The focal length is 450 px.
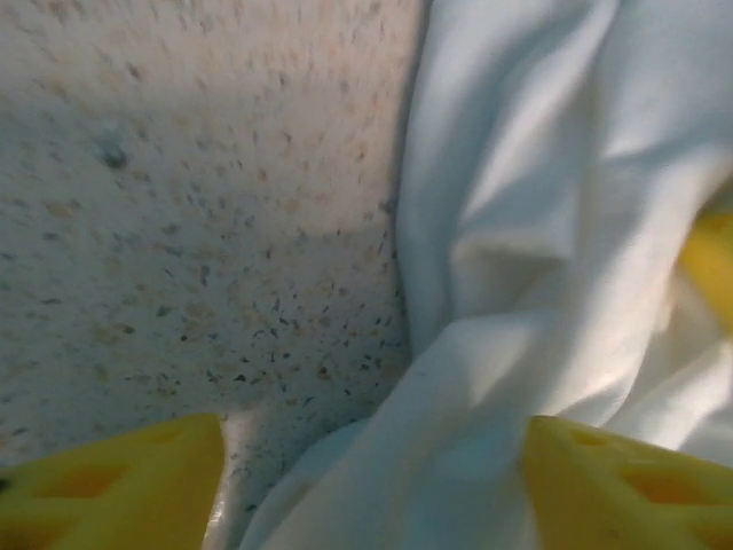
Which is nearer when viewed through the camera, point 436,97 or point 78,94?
point 78,94

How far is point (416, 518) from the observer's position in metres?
0.100

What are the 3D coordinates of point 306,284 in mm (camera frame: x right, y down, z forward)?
(-17, 3, 124)

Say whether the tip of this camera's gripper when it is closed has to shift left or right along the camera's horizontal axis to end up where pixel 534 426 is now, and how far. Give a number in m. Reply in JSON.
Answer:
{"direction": "right", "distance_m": 0.032}

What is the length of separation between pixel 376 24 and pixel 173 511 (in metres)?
0.130

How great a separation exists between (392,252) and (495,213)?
1.31 inches

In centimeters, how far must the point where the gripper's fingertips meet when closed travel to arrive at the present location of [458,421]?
2.0

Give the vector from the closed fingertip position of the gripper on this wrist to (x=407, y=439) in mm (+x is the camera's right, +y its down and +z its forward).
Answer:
(8, 2, 4)

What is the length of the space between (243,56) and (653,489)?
12.8 cm

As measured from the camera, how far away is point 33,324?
10.1 centimetres

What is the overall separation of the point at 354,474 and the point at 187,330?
0.055m

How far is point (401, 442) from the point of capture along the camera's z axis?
0.317 feet

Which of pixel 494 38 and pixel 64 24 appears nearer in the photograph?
pixel 64 24

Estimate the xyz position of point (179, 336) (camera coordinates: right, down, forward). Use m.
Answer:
(-0.048, 0.016, 0.113)

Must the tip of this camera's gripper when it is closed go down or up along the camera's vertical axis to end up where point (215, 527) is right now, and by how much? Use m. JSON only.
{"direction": "down", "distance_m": 0.033}

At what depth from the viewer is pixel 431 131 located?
13.6 centimetres

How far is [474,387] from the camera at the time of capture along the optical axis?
9.9 centimetres

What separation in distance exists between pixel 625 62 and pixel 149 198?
126 millimetres

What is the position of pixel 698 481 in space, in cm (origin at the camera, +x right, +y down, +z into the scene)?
(4.9, 3.1, 6.6)

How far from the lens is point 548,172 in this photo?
0.372 ft

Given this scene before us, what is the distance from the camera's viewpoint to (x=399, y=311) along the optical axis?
13.5cm

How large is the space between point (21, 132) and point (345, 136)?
77 mm

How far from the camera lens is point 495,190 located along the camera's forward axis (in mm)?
116

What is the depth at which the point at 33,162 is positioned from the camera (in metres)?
0.100
